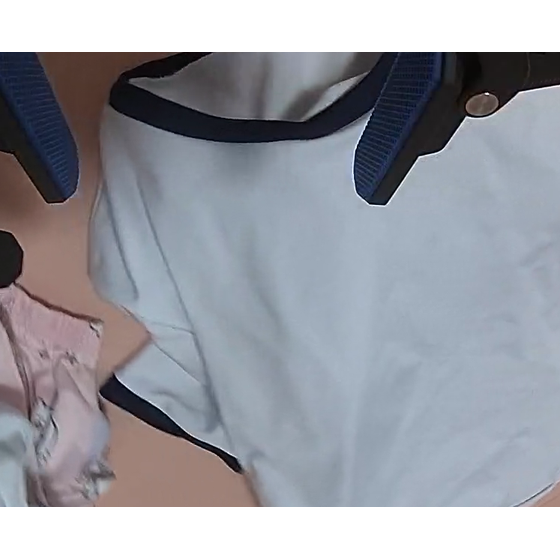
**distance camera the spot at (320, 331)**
23.1 cm.

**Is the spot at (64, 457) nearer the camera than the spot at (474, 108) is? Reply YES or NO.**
NO.

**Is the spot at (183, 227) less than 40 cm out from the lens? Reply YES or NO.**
YES.

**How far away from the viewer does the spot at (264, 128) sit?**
20.6 cm.

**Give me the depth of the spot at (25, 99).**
7.8 cm.

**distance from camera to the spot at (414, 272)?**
27.5 cm.

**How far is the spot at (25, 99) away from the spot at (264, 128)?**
13.9 cm.

